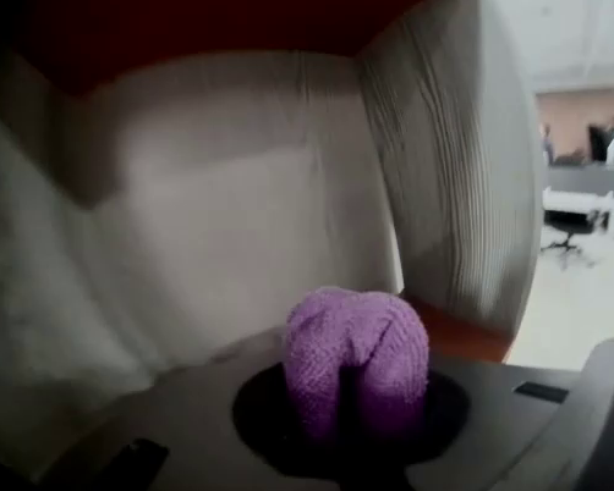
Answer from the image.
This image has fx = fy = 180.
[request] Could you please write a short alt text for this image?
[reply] Wrist-camera view of a bunched purple cloth at a dark gripper, in front of pale grey walls.
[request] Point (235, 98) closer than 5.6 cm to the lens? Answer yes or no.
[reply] No.
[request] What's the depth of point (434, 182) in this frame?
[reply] 11.7 cm.
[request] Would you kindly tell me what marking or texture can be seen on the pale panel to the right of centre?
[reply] It has fine lines or ridges running roughly up and down.
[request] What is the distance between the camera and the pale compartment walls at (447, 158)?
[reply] 10.1 cm.
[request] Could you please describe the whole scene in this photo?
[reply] A bunched purple fabric item sits at the dark gripper in the lower middle of the view. Behind it are pale grey walls that look like the inside of a box or compartment, with reddish-orange areas above and at the lower right. On the right, a bright room with an office chair can be seen in the background.
